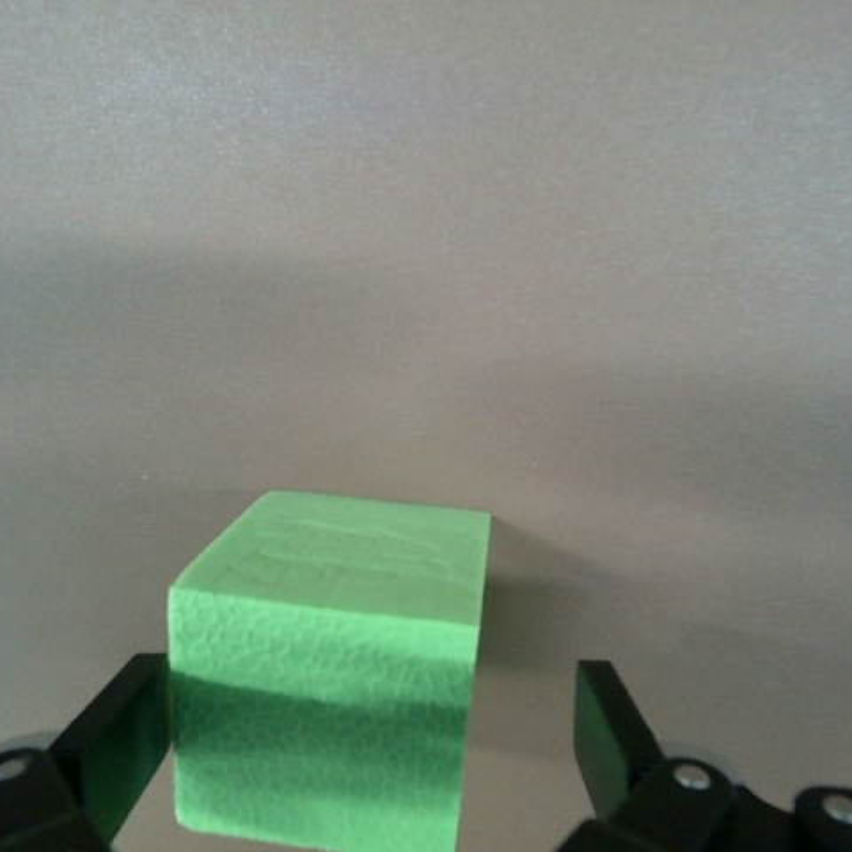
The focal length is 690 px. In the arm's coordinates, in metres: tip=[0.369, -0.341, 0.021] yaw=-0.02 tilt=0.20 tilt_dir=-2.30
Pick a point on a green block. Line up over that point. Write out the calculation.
Green block: pixel (332, 682)
Going straight down, the gripper lands at: (374, 693)
Offset right in the picture ≈ -0.001 m
Offset up in the picture ≈ 0.023 m
Picture right, in the arm's axes = (cos(yaw), sin(yaw)) = (cos(-0.02), sin(-0.02)) = (1.000, -0.020)
Picture up, in the arm's axes = (-sin(yaw), cos(yaw)) = (0.020, 1.000)
Move = offset right × picture right + offset up × picture up = -0.001 × (1.000, -0.020) + 0.023 × (0.020, 1.000) = (-0.001, 0.023) m
Target = tip + move = (0.369, -0.341) + (-0.001, 0.023) = (0.368, -0.318) m
Distance to move = √((-0.001)² + 0.023²) = 0.023 m
Lined up before moving (within 0.02 m)? 0.023 ≥ 0.02, so no
